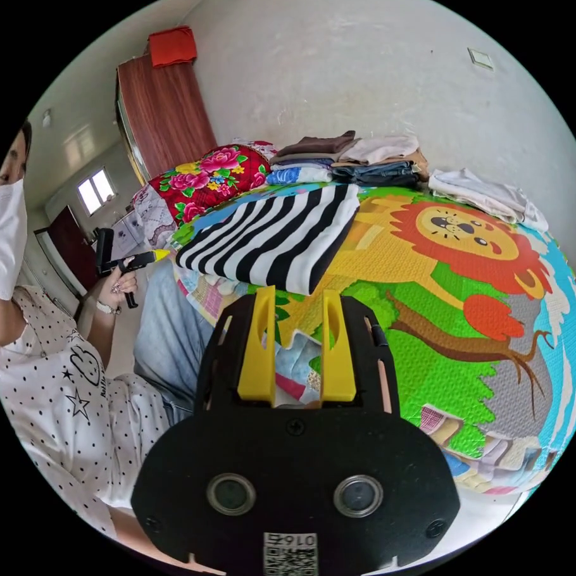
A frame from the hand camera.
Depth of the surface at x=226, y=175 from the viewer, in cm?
Close to 97.1 cm.
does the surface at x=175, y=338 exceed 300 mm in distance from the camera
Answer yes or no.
yes
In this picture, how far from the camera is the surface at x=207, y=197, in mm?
889 mm from the camera.
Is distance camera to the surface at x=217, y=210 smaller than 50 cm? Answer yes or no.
no
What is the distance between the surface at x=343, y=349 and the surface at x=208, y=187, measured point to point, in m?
I'd say 1.148 m.
